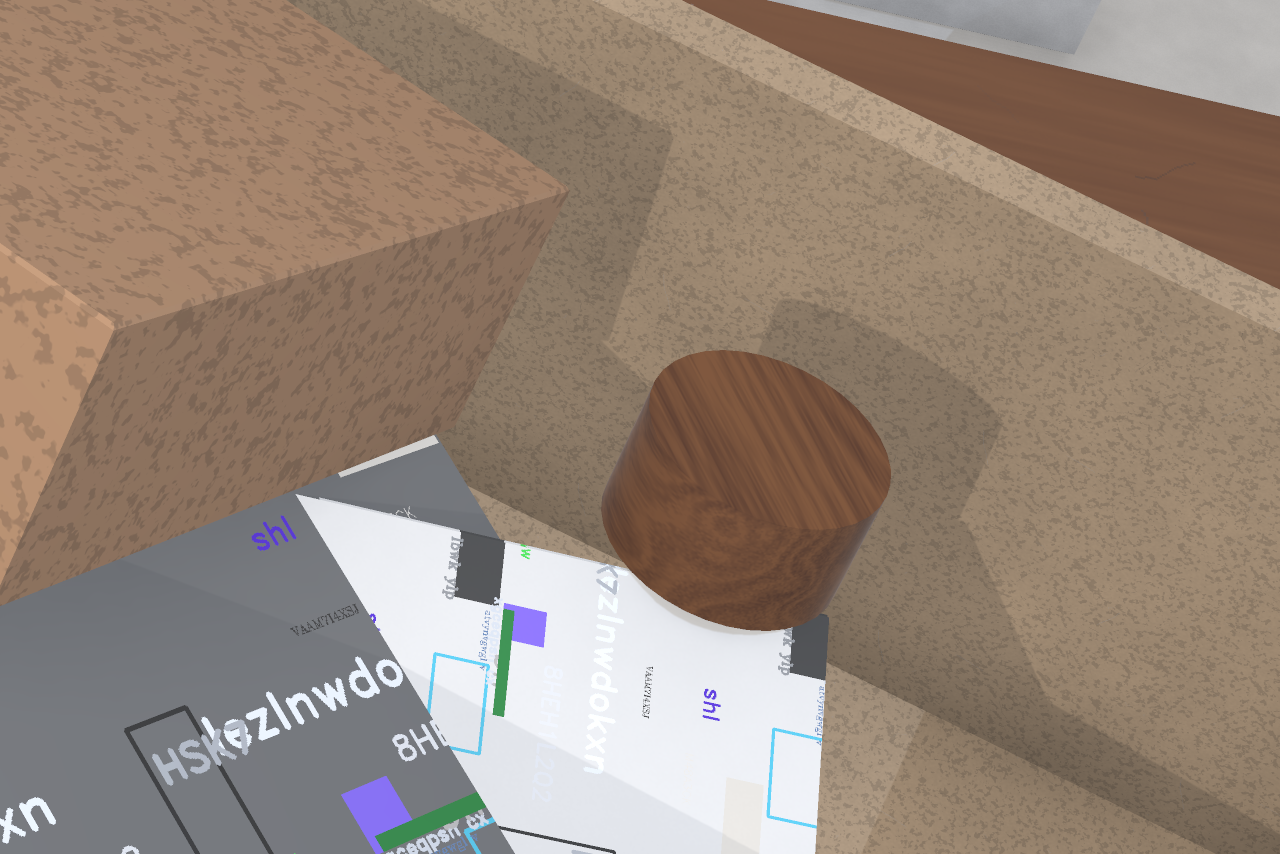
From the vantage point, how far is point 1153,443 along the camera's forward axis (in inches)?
35.78

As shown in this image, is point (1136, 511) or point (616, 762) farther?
point (1136, 511)

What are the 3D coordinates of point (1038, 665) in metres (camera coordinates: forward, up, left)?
(0.974, -0.056, -0.093)

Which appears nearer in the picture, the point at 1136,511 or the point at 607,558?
the point at 1136,511

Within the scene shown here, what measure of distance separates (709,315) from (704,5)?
0.22 m

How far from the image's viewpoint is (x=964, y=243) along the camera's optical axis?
0.89 m

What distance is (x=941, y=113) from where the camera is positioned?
1.13 m

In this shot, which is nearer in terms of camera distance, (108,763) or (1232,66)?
(108,763)

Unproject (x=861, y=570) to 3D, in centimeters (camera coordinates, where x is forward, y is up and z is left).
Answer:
(97.4, -3.4, -5.2)

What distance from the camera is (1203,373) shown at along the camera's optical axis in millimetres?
889

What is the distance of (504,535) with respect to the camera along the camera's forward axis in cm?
100.1

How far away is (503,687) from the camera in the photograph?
832 millimetres

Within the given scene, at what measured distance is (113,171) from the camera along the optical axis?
0.75 meters

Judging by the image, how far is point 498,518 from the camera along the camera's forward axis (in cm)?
100.3

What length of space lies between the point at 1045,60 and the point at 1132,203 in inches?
42.34

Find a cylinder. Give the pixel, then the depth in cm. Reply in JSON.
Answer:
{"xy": [745, 490], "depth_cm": 83.9}

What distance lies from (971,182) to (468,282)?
4.64 inches

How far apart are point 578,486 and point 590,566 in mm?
141
